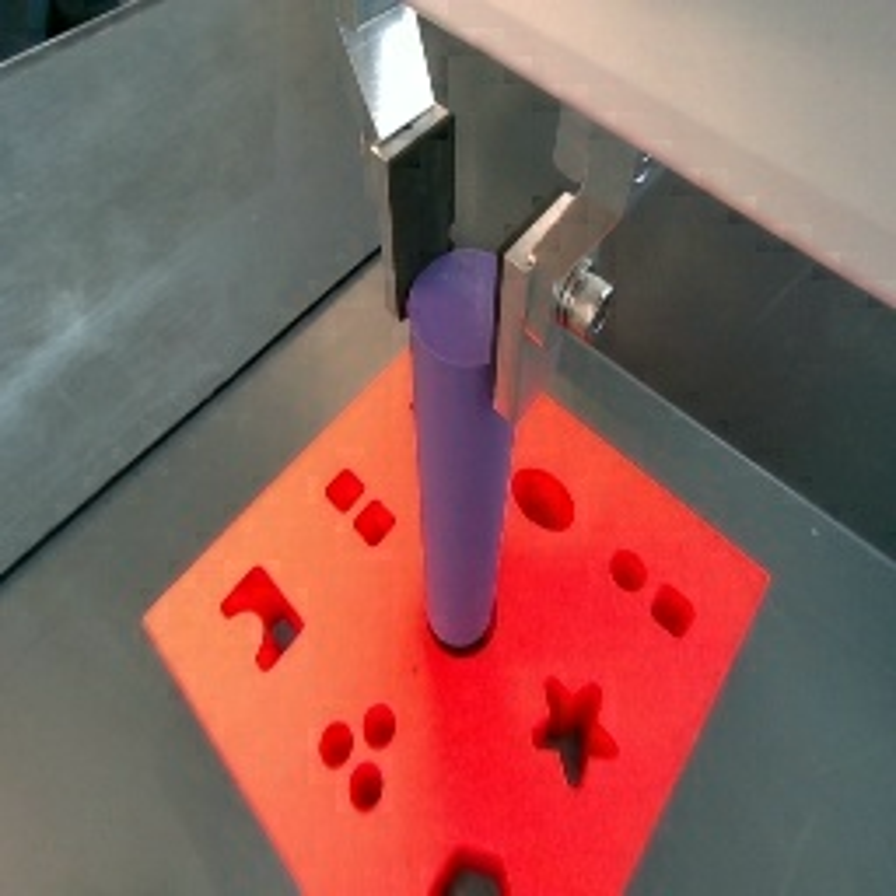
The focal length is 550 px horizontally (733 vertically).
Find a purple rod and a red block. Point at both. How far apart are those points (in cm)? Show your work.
Purple rod: at (463, 439), depth ≈ 15.8 cm
Red block: at (376, 757), depth ≈ 24.0 cm
Difference in the image plane ≈ 11.0 cm
Depth difference = 24.0 − 15.8 = 8.2 cm
Straight-line distance = √(difference in the image plane² + depth difference²) = √(11.0² + 8.2²) = 13.7 cm
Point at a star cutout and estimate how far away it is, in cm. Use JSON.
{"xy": [572, 726], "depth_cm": 26.8}
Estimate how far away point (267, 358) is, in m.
0.43
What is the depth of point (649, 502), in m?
0.30
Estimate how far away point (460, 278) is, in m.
0.15
